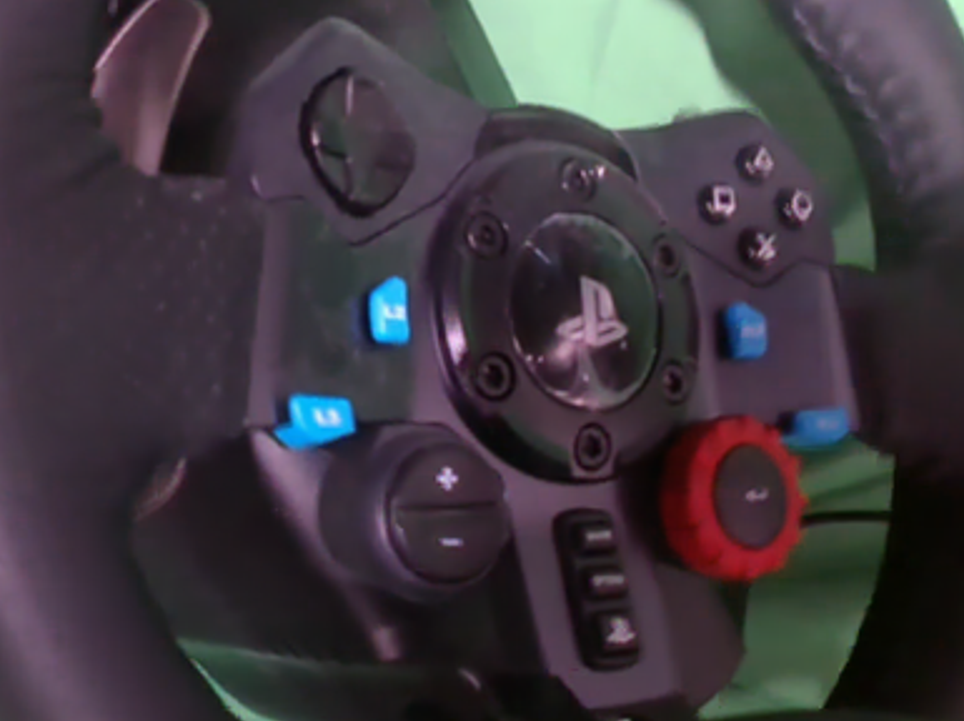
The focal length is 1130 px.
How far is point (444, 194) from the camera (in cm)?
22.0
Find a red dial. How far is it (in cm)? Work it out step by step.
Position in the image: (732, 491)
Endpoints: (733, 419), (733, 579)
Span in the image = 579 - 419 = 160 px
Physical span ~ 3.4 cm
Depth = focal length * physical span / span in the image = 1130 * 3.4 / 160 = 24.0 cm
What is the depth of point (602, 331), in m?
0.233
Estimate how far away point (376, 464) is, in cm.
20.5
